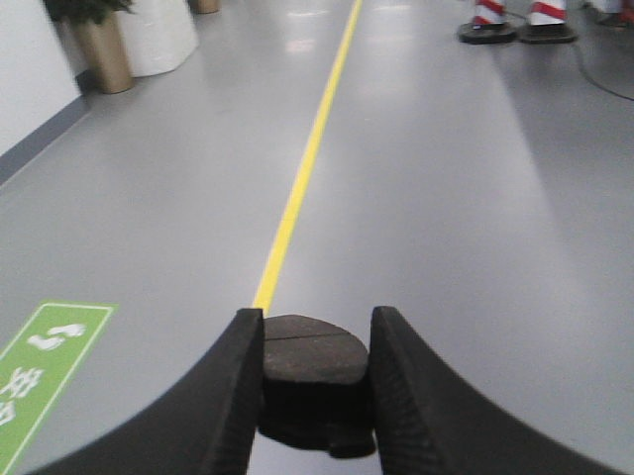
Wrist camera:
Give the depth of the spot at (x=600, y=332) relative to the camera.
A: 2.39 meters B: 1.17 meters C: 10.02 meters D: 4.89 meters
B
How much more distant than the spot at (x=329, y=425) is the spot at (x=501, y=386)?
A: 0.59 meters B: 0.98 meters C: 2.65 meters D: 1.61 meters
B
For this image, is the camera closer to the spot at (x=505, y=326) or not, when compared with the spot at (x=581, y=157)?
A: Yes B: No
A
